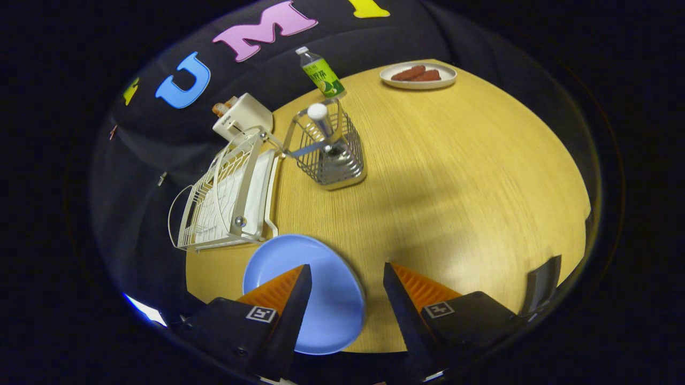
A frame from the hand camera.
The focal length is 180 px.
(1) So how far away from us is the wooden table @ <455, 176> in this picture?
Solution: Maybe 166 mm.
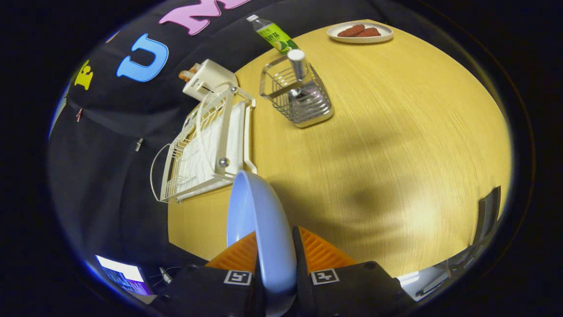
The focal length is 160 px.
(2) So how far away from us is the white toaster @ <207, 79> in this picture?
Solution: Maybe 378 mm.
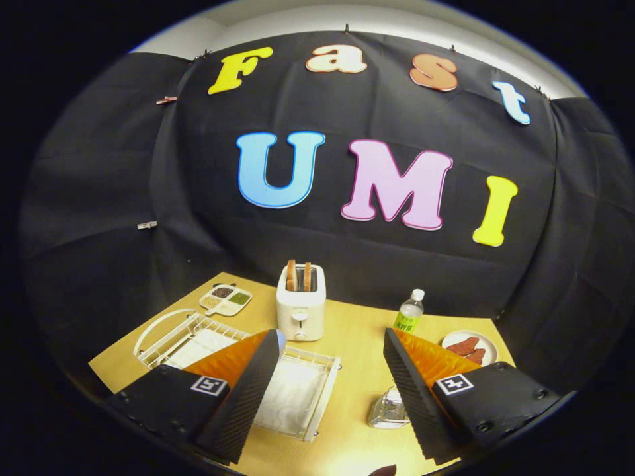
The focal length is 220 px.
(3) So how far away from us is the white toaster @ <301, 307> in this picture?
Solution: Maybe 461 mm.
